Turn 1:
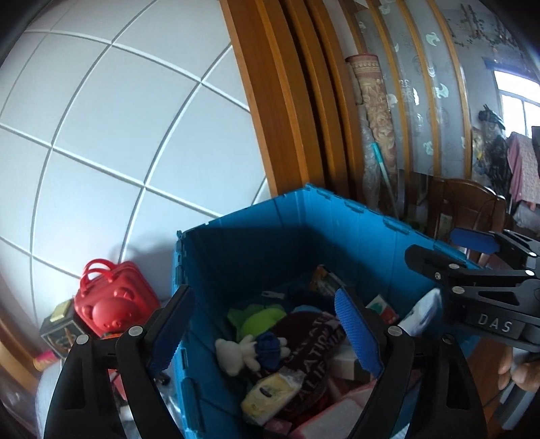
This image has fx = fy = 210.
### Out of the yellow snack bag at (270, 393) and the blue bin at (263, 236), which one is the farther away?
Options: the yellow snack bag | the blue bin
the blue bin

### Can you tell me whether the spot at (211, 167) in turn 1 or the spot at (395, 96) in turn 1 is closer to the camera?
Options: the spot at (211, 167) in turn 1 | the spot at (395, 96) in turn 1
the spot at (211, 167) in turn 1

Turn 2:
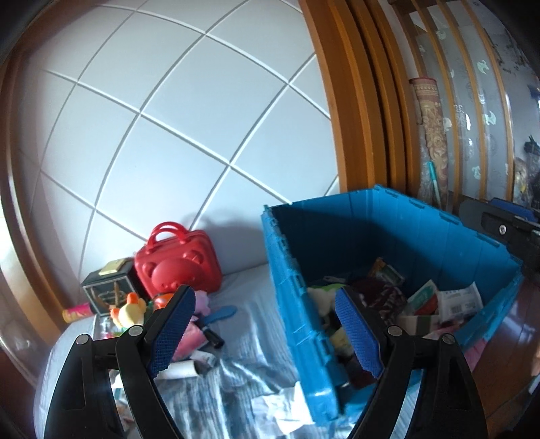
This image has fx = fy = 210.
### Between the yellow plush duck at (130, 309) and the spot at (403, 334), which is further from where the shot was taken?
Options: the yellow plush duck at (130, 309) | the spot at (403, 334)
the yellow plush duck at (130, 309)

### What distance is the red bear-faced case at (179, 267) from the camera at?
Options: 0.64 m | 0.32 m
0.64 m

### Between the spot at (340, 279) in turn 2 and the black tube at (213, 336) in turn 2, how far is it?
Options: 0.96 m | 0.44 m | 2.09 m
0.44 m

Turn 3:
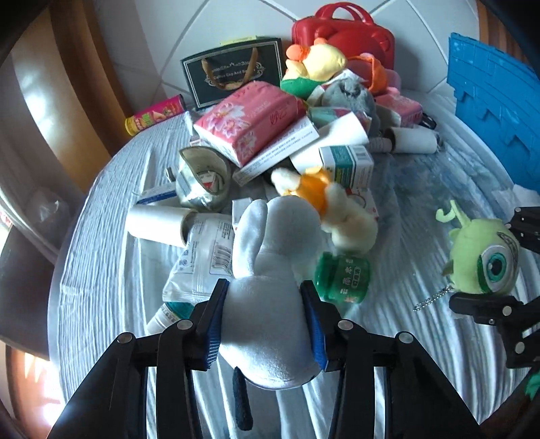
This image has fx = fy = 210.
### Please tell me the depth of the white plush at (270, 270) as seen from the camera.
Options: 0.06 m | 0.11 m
0.11 m

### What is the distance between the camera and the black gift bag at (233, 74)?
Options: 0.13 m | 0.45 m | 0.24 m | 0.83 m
0.45 m

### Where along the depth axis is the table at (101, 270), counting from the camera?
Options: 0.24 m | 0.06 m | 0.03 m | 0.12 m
0.24 m

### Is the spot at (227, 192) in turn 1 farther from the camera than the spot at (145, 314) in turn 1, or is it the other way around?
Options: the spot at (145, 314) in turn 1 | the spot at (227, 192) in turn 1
the spot at (227, 192) in turn 1

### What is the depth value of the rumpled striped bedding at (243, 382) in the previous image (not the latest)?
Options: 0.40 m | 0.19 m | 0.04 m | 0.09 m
0.40 m

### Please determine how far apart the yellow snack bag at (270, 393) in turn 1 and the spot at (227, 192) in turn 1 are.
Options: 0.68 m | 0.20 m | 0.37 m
0.68 m

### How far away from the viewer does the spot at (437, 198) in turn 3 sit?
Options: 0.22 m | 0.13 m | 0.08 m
0.22 m

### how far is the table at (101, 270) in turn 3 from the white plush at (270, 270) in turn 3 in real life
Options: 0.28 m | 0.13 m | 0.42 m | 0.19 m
0.28 m

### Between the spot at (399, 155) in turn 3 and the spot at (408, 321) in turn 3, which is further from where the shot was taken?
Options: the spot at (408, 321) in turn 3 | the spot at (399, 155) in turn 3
the spot at (399, 155) in turn 3

